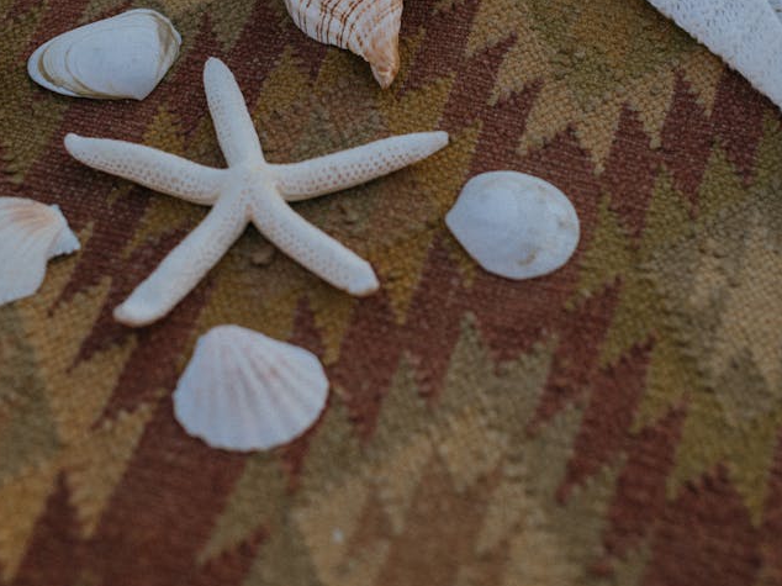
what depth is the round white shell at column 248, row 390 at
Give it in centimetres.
57.2 cm
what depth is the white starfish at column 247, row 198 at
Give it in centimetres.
61.4 cm
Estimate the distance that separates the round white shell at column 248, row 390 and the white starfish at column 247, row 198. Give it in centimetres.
8.0 cm
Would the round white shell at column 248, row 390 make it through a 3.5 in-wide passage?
yes
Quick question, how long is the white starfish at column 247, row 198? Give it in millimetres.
150 mm
